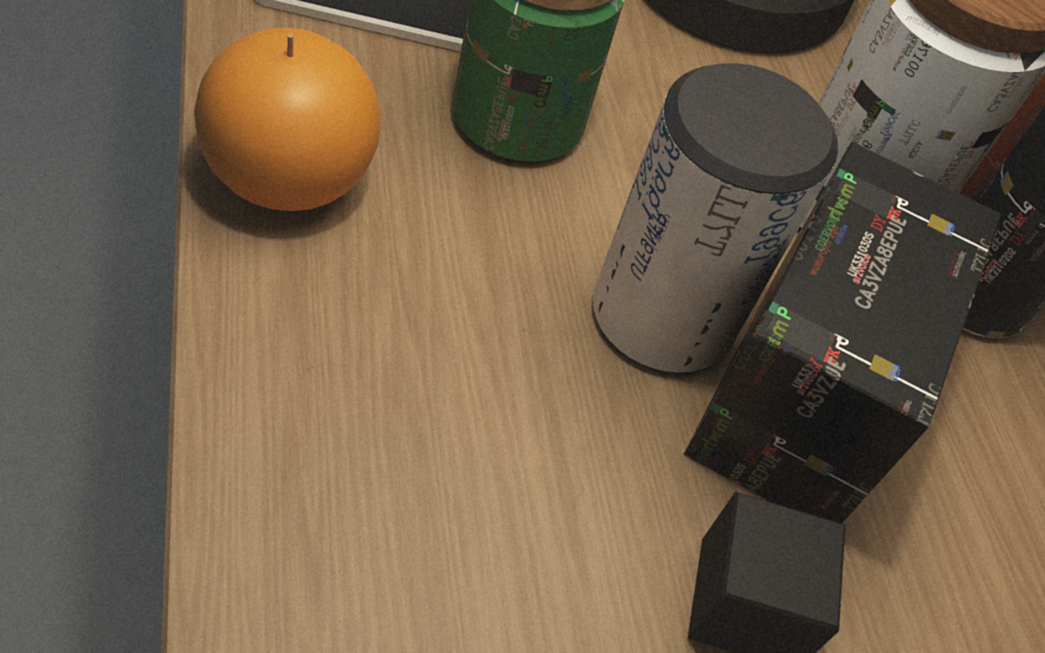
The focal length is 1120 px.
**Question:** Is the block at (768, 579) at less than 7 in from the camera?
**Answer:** no

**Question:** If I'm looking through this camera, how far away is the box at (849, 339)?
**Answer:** The z-distance from the camera to the box at (849, 339) is 15.7 in.

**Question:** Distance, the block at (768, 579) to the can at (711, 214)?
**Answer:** distance from the block at (768, 579) to the can at (711, 214) is roughly 5.1 in

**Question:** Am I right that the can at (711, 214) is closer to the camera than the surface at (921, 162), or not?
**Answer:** yes

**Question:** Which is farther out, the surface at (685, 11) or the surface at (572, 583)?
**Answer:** Between the surface at (685, 11) and the surface at (572, 583), the greater distance from the camera belongs to the surface at (685, 11).

